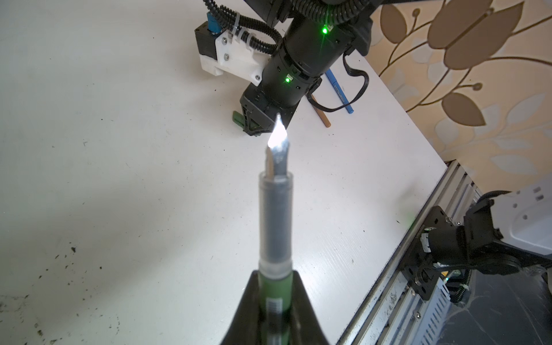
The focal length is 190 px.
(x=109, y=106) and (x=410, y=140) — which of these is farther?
(x=410, y=140)

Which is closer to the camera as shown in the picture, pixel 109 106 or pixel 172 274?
pixel 172 274

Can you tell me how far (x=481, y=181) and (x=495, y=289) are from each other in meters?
0.27

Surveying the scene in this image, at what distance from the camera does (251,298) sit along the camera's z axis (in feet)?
0.24

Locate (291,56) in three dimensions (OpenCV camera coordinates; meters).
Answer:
(0.016, -0.108, 0.192)

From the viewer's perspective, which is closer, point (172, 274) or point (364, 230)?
point (172, 274)

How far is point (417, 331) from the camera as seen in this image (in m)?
0.31

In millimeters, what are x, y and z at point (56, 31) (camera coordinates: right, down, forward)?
(-315, -189, 276)

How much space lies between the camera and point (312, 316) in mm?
66

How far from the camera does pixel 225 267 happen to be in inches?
9.83

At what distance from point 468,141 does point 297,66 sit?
1.972ft

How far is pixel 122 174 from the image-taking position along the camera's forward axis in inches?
9.60

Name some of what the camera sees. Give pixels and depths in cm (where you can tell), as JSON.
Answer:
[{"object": "table", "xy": [119, 149], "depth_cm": 25.2}, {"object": "green pen", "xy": [274, 215]}]

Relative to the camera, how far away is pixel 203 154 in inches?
11.46

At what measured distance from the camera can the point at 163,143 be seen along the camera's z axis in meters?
0.28

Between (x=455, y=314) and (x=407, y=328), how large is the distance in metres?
0.13

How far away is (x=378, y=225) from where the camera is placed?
366 mm

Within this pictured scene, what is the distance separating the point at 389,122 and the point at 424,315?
1.273ft
